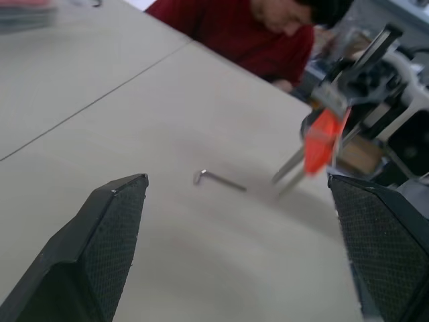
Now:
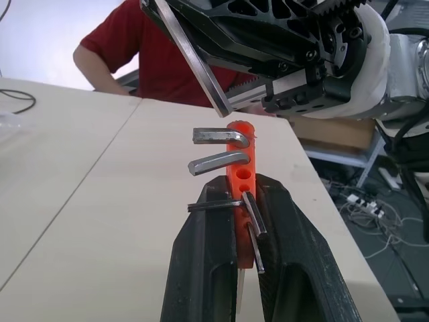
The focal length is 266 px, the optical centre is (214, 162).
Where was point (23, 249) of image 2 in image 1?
[79, 105]
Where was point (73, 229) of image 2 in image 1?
[119, 108]
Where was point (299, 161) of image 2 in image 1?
hidden
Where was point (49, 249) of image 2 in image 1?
[99, 114]
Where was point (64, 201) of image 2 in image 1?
[115, 87]
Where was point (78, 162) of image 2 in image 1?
[130, 64]
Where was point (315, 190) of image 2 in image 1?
hidden
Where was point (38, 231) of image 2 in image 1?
[92, 99]
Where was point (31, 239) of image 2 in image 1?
[86, 102]
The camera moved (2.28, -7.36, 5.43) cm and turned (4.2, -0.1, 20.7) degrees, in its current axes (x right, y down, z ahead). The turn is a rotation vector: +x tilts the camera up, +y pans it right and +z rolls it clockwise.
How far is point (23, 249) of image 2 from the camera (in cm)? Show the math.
Same point in image 1: (79, 105)
Lens distortion: small
Without the rotation = (79, 105) rotated by (-4.2, 0.1, -20.7) degrees = (73, 175)
Parallax in y = 175 - 249 = -74 px
Pixels from centre = 175 - 162 = 13 px
Depth = (focal length * move down - pixels from centre * move ahead) / parallax = (266 * (-7.36) - 13 * 5.43) / (-74) = (-1957.76 - 70.59) / (-74) = -2028.35 / (-74) = 27.4 cm
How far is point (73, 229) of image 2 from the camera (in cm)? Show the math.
Same point in image 1: (119, 108)
Lens distortion: small
Without the rotation = (119, 108) rotated by (-4.2, 0.1, -20.7) degrees = (111, 164)
Parallax in y = 164 - 229 = -65 px
Pixels from centre = 164 - 162 = 2 px
Depth = (focal length * move down - pixels from centre * move ahead) / parallax = (266 * (-7.36) - 2 * 5.43) / (-65) = (-1957.76 - 10.86) / (-65) = -1968.62 / (-65) = 30.3 cm
